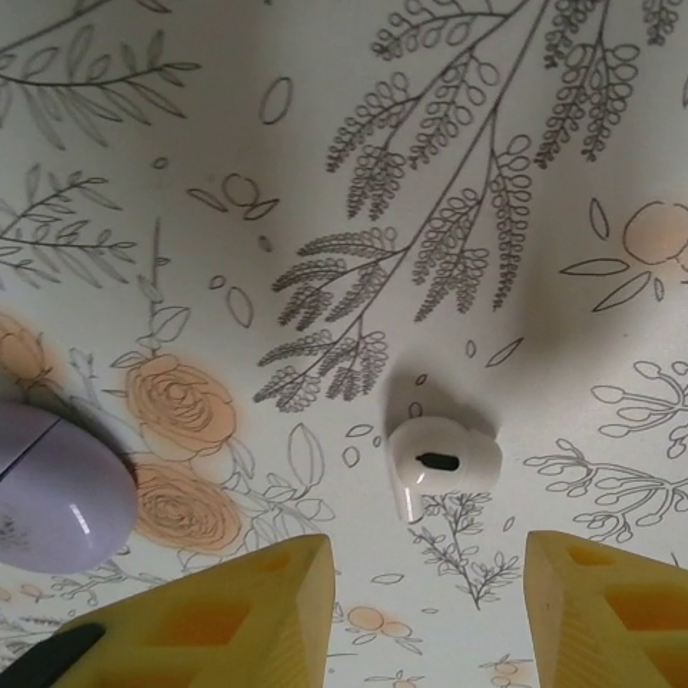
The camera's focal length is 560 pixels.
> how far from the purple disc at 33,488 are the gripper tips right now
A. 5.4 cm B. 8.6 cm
B
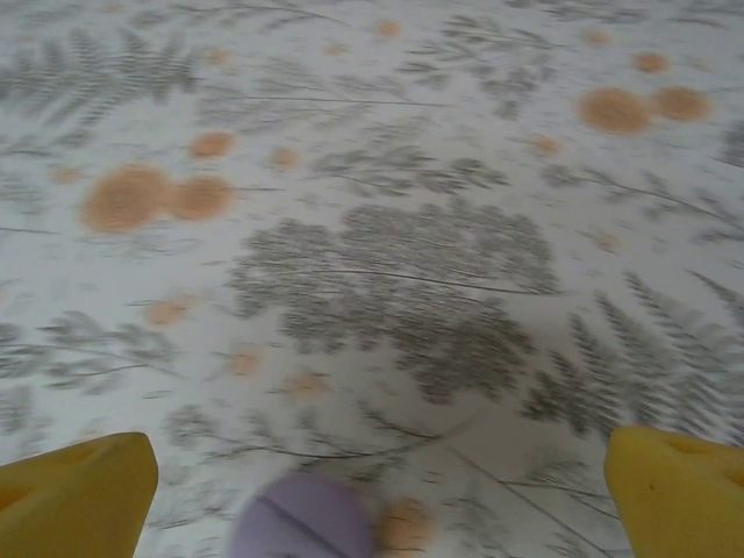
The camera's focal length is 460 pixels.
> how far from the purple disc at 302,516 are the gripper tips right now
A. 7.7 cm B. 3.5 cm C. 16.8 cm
A
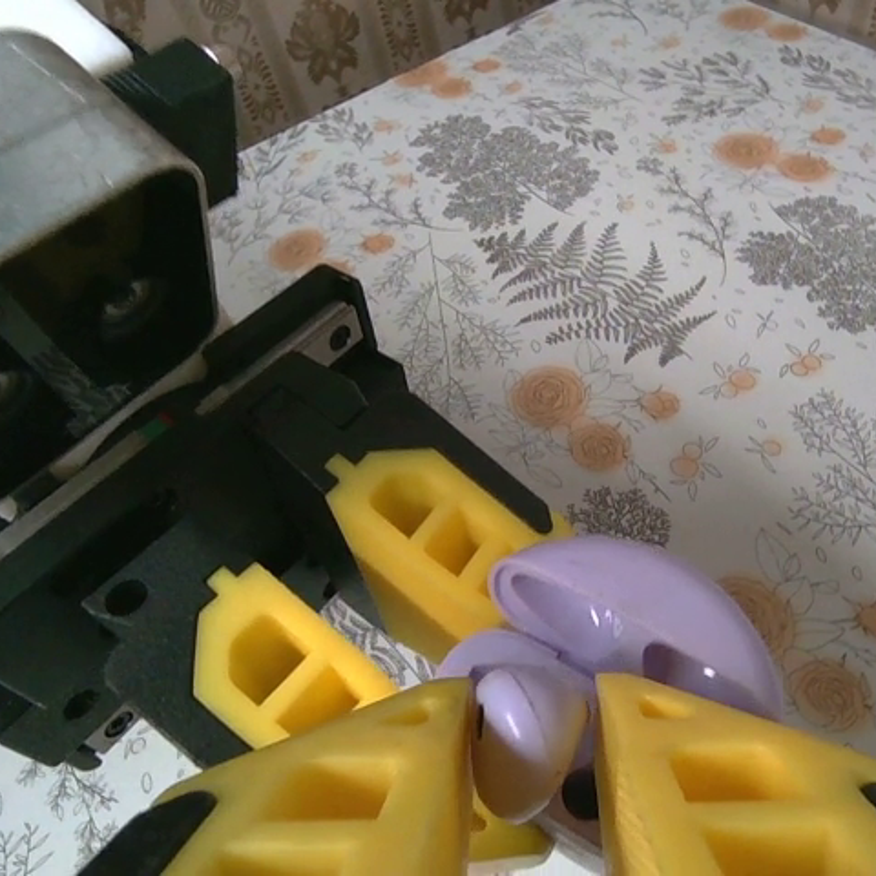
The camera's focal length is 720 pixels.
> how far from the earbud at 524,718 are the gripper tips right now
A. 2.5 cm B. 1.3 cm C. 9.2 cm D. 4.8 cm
B
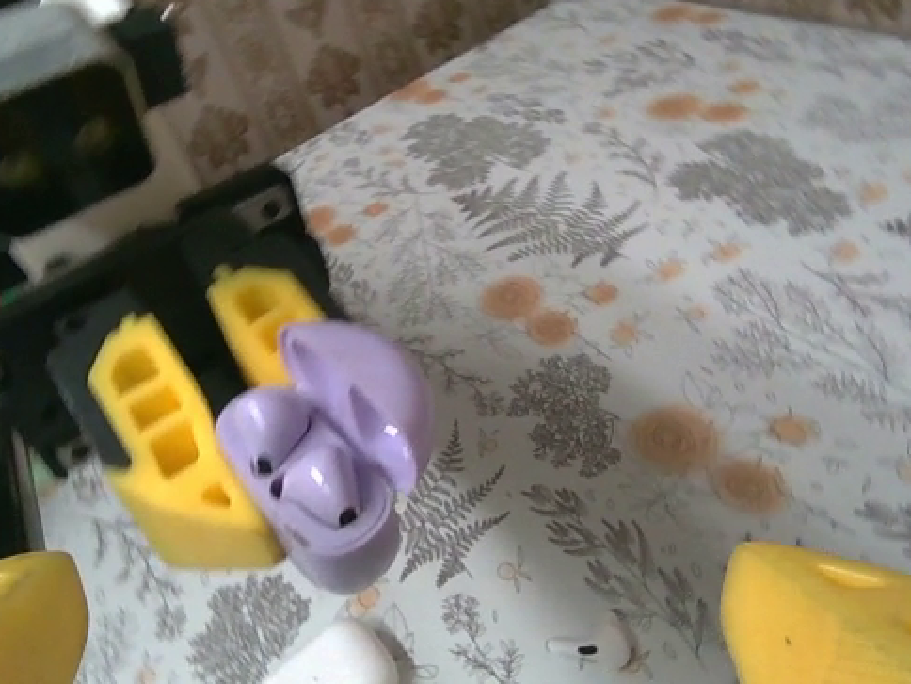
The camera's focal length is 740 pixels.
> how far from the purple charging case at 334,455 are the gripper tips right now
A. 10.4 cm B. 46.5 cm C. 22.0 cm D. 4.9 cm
D
